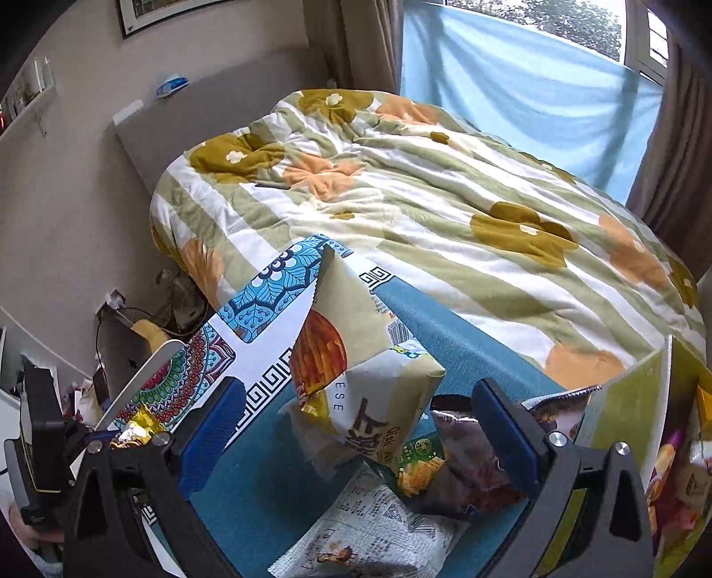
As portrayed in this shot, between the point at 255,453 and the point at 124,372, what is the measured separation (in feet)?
1.667

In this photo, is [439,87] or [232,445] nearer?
[232,445]

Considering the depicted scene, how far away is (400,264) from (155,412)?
45.4 centimetres

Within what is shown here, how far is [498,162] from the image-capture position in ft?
2.274

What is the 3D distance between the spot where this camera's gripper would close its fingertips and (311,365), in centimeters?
2.4

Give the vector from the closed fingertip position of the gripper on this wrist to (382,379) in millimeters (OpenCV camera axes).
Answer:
(10, -3, -12)

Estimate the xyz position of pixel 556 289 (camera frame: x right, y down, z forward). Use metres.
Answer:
(0.382, -0.025, 0.423)

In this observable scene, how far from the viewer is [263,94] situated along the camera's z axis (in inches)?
34.40

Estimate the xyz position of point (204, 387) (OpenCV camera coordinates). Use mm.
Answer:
(-145, 81, 225)

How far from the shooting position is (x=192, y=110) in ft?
2.252

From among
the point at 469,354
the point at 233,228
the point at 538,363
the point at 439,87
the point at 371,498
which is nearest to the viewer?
the point at 371,498

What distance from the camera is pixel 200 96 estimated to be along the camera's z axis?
0.681 m

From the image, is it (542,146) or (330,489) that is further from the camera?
(542,146)

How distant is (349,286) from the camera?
135mm

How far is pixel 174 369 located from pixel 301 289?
16.3 centimetres

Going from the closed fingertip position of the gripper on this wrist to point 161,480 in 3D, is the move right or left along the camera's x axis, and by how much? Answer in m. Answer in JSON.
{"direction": "left", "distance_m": 0.052}

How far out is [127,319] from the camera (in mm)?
826

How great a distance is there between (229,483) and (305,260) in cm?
24.0

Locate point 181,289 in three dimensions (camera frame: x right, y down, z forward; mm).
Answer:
(-734, -56, 986)

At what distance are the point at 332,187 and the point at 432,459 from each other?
0.709 m

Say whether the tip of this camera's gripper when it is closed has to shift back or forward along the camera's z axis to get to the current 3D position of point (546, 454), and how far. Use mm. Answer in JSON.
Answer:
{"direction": "back", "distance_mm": 73}

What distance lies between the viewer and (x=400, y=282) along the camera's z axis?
0.291m

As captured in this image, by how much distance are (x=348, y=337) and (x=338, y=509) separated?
0.119 meters

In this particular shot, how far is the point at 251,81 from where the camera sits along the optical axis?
80.6 centimetres

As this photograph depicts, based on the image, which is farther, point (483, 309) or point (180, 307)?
point (180, 307)

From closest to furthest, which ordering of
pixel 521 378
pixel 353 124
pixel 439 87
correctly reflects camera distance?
pixel 521 378 → pixel 353 124 → pixel 439 87

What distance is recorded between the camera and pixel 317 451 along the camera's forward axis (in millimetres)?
177
